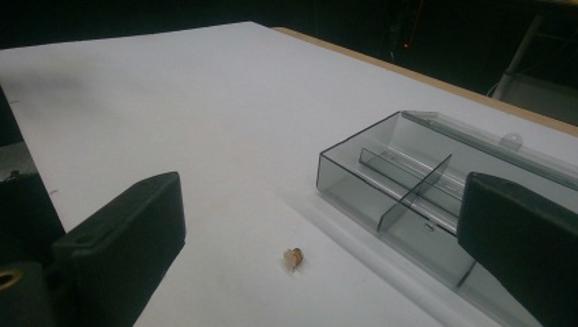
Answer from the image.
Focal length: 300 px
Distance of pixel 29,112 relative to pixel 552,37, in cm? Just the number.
192.8
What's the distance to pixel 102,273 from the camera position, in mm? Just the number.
55
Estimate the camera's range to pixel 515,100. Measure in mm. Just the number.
1462
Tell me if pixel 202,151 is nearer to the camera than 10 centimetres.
No.
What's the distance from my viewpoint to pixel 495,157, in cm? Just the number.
24.8
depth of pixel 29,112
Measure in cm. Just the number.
32.4
